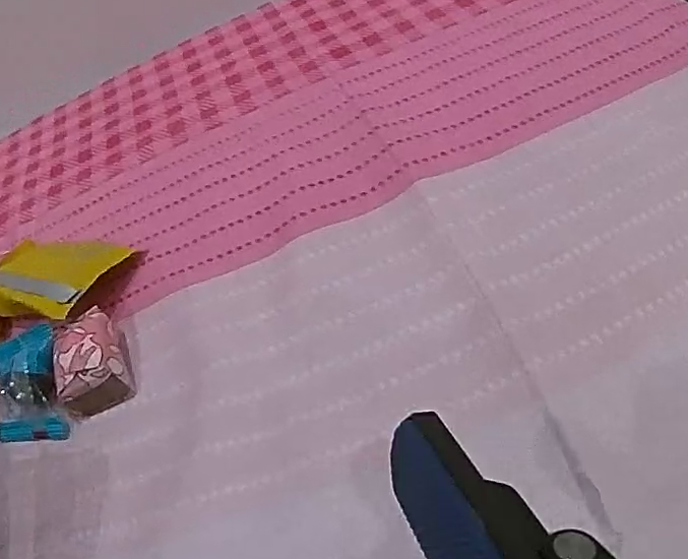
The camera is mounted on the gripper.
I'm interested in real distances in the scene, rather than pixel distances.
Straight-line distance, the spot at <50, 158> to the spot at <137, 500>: 32.4cm.
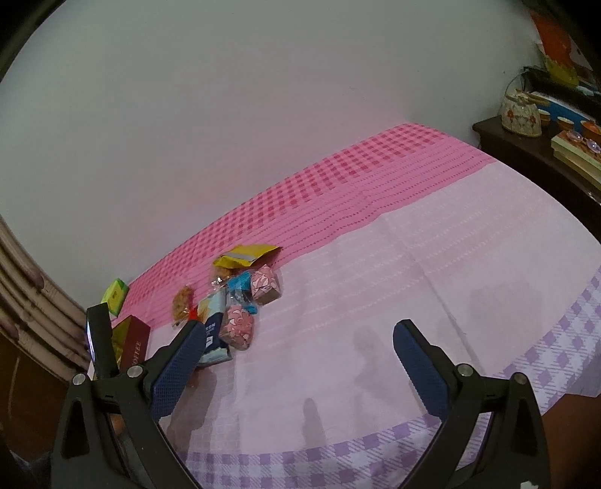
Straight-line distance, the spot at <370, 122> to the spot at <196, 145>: 41.9cm.
